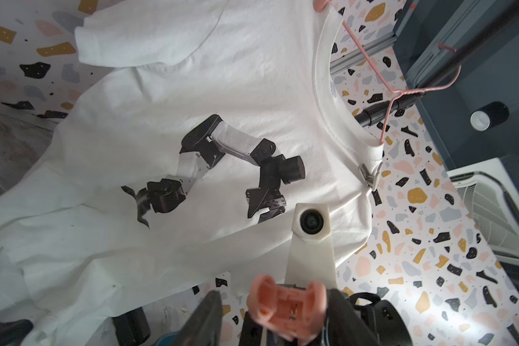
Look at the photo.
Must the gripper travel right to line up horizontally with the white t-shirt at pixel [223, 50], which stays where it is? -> no
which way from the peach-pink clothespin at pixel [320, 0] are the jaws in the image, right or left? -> left
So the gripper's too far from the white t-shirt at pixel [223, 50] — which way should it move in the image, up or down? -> up
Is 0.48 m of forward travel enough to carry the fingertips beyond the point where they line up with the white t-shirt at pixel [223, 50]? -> yes
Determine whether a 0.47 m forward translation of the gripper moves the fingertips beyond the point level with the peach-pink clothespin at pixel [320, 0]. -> yes
